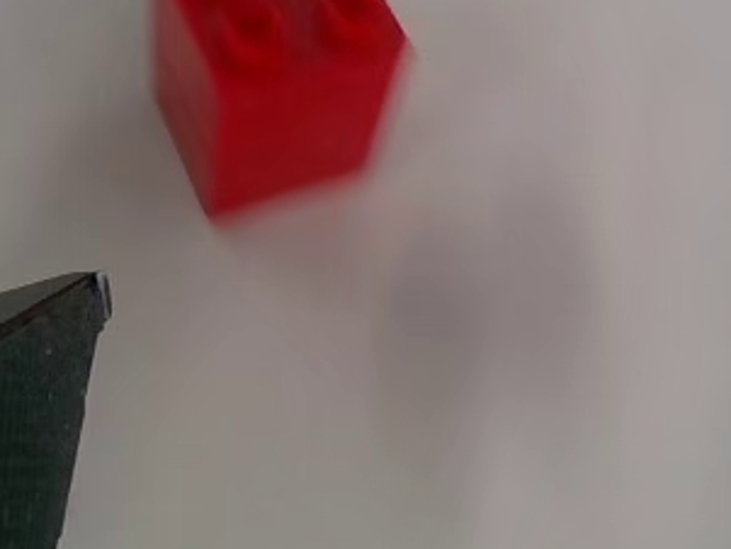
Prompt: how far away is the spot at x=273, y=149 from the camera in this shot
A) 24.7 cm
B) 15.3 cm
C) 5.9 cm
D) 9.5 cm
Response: B

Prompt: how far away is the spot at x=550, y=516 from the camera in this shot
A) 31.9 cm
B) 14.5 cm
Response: B

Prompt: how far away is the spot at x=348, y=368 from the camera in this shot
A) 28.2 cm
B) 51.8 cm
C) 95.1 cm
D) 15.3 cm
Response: D

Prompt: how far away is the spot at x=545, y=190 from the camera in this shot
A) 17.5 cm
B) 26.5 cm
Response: A

